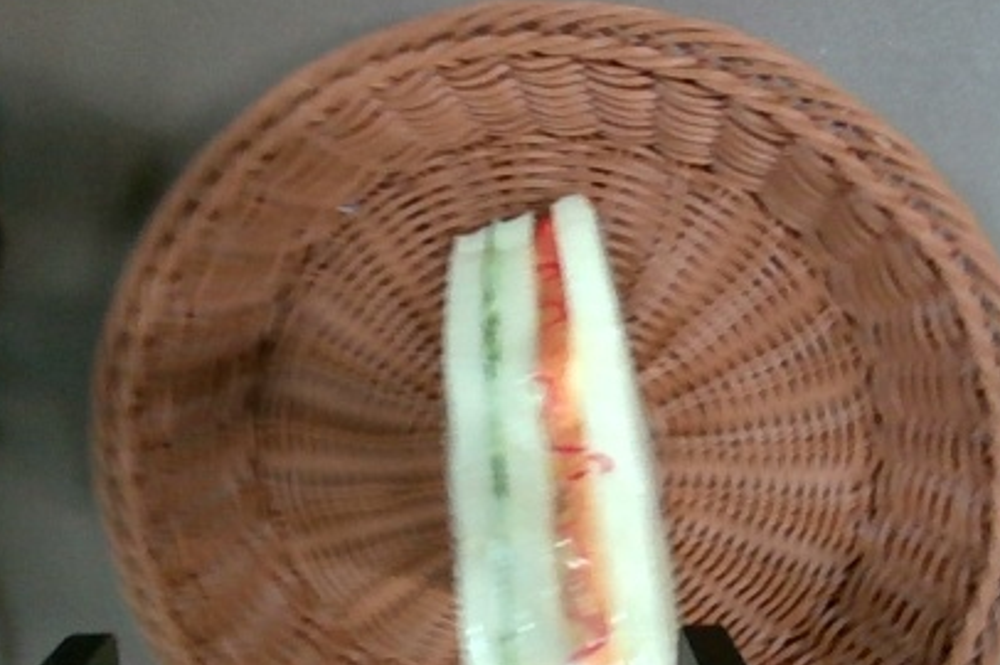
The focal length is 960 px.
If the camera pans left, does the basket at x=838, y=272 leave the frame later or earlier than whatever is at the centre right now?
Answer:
earlier
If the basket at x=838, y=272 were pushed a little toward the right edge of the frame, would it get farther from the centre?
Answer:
yes
